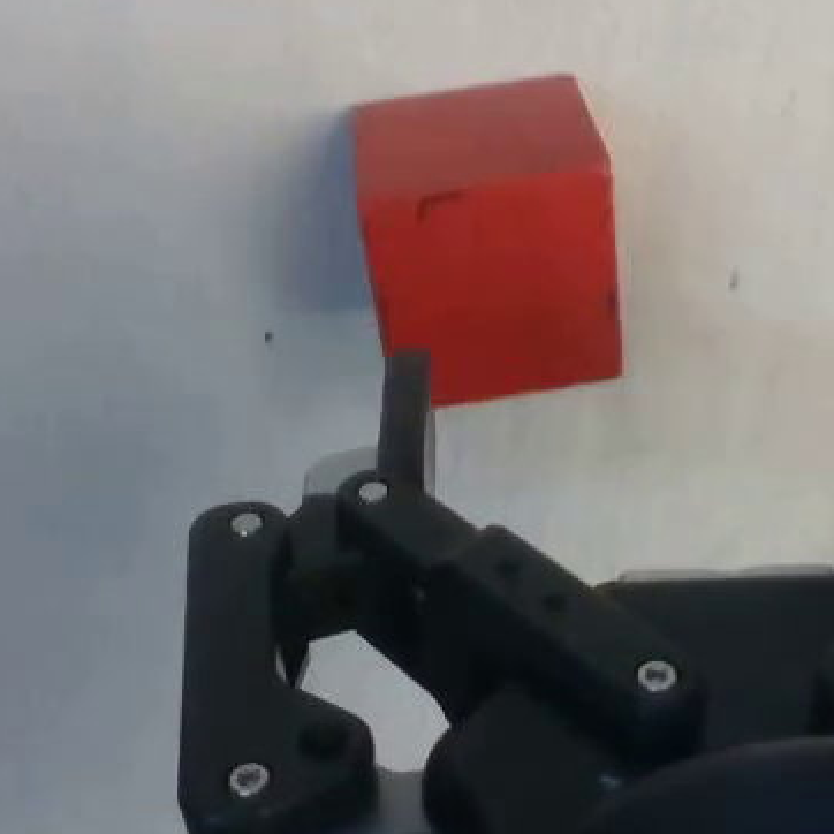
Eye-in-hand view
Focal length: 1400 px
depth of the cube @ column 484, row 236:
268 millimeters.
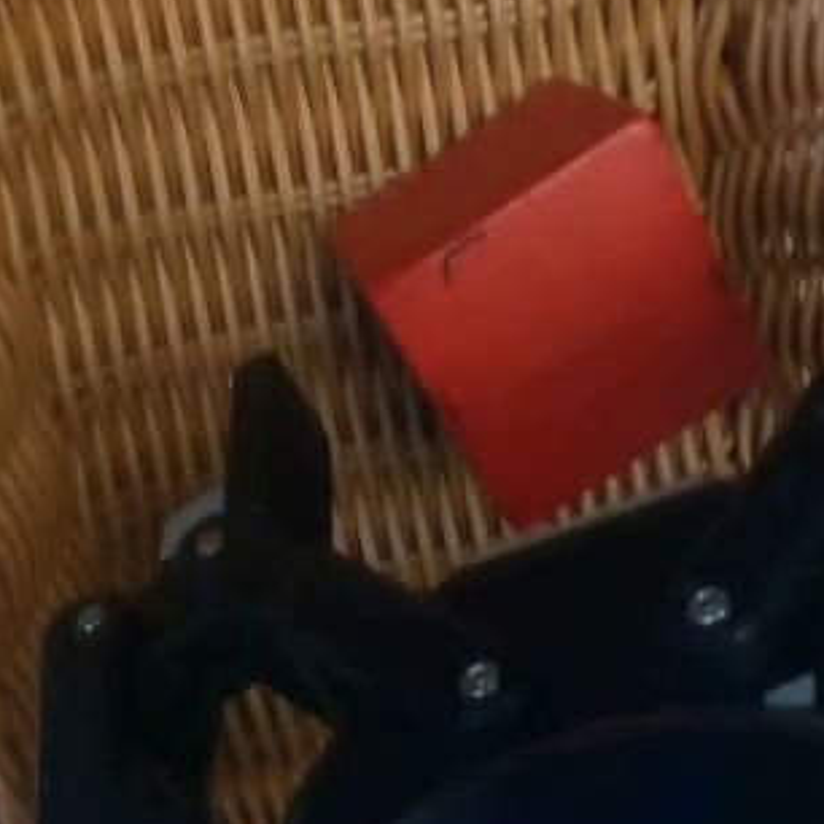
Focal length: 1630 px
depth of the red cube @ column 561, row 300:
247 millimeters.
